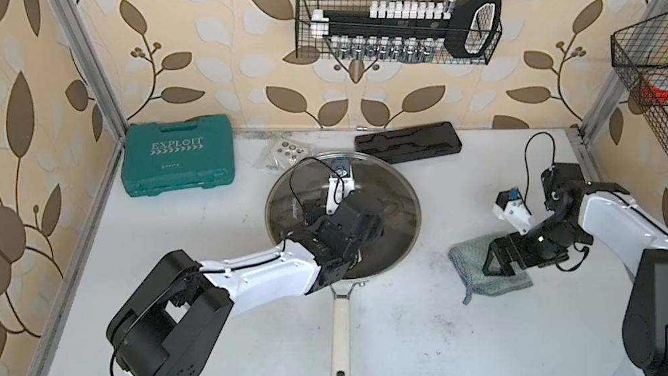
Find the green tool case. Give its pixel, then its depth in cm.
(198, 150), 112.5 cm
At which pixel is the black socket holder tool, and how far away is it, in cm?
(463, 25), 85.1 cm
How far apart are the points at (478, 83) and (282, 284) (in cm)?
78.1
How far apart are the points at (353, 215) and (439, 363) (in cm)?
36.5
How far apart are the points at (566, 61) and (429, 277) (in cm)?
58.6
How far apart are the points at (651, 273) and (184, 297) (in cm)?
49.3
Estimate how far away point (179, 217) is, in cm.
108.1
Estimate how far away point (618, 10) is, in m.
1.011
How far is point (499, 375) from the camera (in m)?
0.856
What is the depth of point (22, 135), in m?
0.894
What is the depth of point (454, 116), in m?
1.231
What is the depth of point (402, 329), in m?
0.910
